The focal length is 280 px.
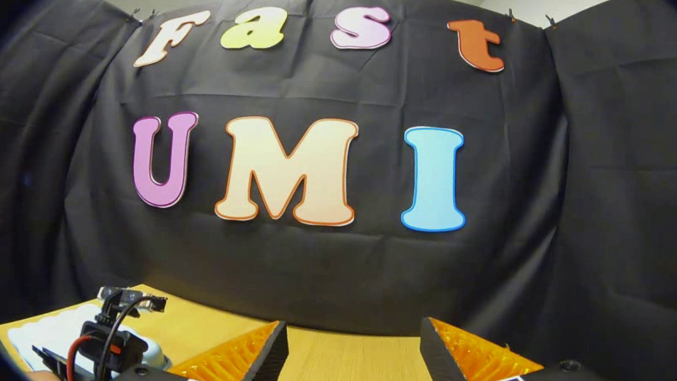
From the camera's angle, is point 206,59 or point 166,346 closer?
point 166,346

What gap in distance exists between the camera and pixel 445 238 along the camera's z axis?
631 millimetres

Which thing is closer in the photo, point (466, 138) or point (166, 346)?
point (166, 346)

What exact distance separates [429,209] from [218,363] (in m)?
0.623

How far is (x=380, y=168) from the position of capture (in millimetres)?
669

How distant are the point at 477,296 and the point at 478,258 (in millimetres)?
139

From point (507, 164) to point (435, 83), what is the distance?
13.15 inches

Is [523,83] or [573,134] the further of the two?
[523,83]

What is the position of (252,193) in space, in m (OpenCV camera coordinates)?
(-0.223, 0.007, 0.668)

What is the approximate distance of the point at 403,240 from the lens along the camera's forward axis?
2.094ft

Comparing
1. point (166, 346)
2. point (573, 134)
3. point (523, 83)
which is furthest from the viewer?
point (523, 83)

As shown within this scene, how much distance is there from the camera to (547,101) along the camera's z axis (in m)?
0.654

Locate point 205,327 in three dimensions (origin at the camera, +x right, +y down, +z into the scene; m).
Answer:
(-0.365, 0.404, 0.564)

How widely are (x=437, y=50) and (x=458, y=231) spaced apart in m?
0.633

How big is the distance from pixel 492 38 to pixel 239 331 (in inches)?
52.88

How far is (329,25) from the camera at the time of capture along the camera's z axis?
2.422 ft

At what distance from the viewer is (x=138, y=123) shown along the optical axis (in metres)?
0.694

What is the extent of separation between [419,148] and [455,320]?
0.560 metres

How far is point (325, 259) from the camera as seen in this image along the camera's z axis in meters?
0.649

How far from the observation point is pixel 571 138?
2.006ft

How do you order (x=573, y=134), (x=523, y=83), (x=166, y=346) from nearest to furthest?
1. (x=166, y=346)
2. (x=573, y=134)
3. (x=523, y=83)

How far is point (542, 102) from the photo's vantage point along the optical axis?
65.6cm

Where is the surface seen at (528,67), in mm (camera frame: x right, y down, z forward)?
(654, -511, 678)
